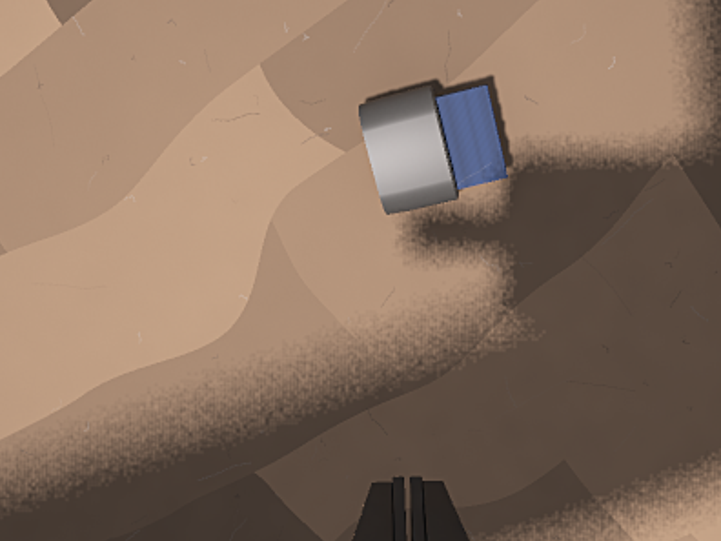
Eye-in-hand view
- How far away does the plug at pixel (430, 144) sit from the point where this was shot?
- 0.214m
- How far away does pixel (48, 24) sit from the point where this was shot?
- 0.231m
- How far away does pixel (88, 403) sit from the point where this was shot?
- 0.260m
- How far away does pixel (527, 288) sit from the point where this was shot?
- 0.235m
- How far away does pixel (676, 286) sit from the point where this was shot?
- 0.230m
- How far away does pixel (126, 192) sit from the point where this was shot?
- 0.241m
